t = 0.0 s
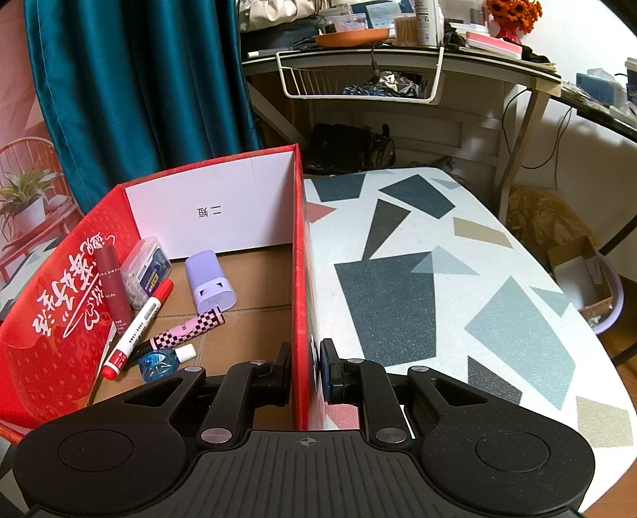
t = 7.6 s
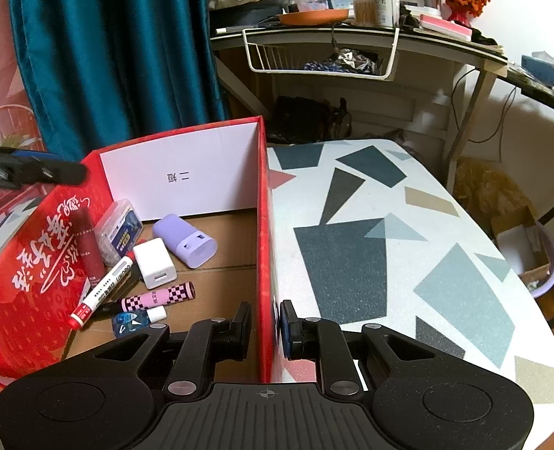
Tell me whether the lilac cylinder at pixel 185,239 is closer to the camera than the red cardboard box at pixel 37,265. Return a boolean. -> false
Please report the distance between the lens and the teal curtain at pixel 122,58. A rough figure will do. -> 42 cm
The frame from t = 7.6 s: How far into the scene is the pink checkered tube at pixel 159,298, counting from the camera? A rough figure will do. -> 24 cm
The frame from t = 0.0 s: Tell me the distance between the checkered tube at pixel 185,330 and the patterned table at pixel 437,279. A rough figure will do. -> 26 cm
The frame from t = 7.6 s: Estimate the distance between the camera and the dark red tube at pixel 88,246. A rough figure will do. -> 24 cm
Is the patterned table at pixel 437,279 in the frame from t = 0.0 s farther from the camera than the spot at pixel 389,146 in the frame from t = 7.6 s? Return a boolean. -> false
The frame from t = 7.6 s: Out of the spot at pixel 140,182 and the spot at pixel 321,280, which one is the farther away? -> the spot at pixel 140,182
